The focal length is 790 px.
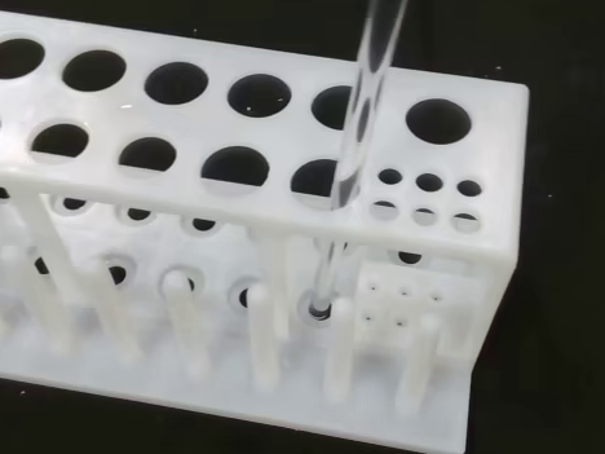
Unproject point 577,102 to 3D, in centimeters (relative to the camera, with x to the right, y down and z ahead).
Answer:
(13.1, -5.9, 37.9)

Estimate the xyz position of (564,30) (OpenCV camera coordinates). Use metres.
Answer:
(0.134, -0.100, 0.406)

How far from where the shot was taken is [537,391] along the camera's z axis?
11.70 inches

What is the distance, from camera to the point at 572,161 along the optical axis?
359 millimetres

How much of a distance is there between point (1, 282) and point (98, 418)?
0.235 feet

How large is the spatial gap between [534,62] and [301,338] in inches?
7.55

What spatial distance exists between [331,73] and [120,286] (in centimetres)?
12.4

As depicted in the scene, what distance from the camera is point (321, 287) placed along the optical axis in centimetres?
29.9

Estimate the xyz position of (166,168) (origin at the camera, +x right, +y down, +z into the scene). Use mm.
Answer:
(-60, -26, 350)

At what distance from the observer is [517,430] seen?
0.289 metres

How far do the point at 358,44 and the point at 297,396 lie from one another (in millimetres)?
193

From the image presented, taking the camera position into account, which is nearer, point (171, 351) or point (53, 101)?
point (53, 101)

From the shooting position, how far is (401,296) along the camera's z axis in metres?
0.302

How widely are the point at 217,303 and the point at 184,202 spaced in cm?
8.6

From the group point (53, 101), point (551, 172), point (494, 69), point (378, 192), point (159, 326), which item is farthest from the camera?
point (494, 69)

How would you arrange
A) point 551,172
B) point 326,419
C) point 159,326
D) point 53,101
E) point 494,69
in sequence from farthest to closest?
1. point 494,69
2. point 551,172
3. point 159,326
4. point 326,419
5. point 53,101

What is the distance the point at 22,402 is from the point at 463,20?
10.98 inches

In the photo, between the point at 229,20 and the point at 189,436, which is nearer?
the point at 189,436

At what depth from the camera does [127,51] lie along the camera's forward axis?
274 mm

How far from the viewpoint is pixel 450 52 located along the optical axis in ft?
1.304

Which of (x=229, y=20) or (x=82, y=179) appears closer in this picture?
(x=82, y=179)

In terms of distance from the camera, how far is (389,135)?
25.4cm

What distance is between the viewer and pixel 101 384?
295 mm
